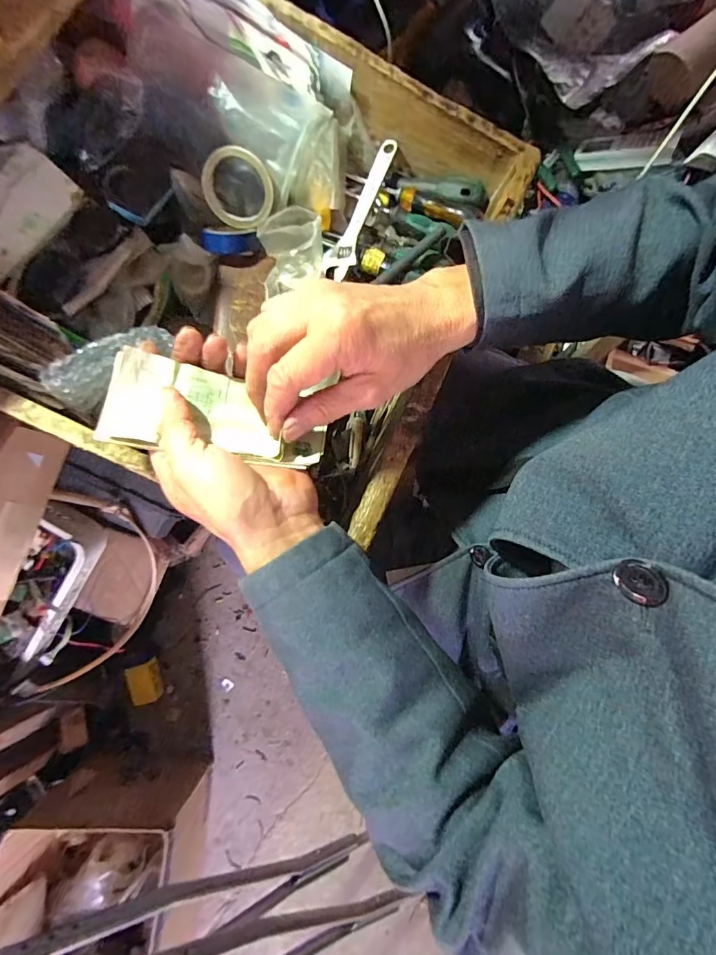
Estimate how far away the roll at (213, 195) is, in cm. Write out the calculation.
Opposite edges: (237, 145), (237, 230)
True span across the view ≈ 7.6 cm
Span in pixels = 230 - 145 = 85 px
Focal length ≈ 440 px
Distance from the camera = focal length * true span / span in pixels = 440 * 7.6 / 85 = 39.3 cm
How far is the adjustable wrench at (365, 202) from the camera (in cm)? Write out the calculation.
Opposite edges: (398, 146), (330, 277)
True span across the view ≈ 14.5 cm
Span in pixels = sqrt((398 - 330)^2 + (277 - 146)^2) = 148 px
Distance from the camera = focal length * true span / span in pixels = 440 * 14.5 / 148 = 43.1 cm
